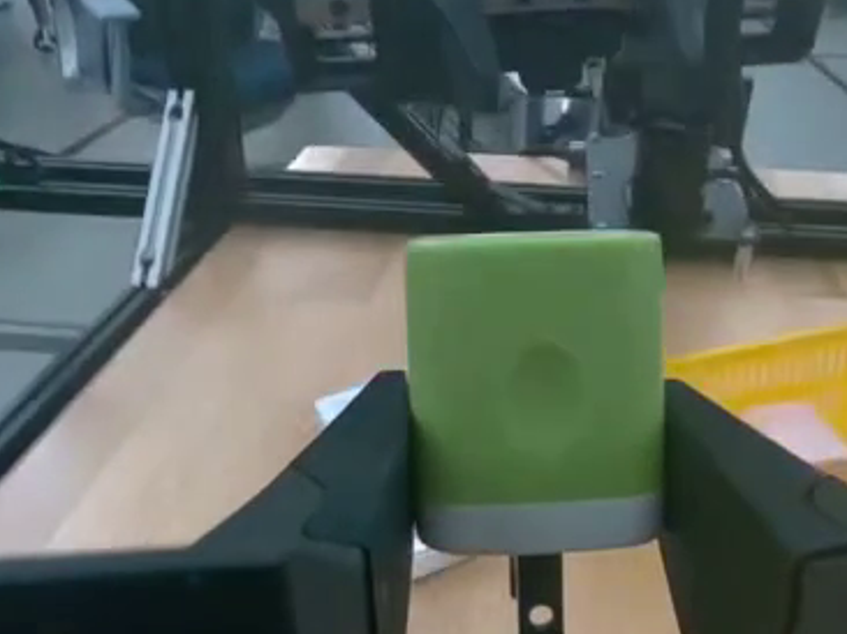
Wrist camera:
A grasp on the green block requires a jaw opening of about three centimetres.
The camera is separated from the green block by eight centimetres.
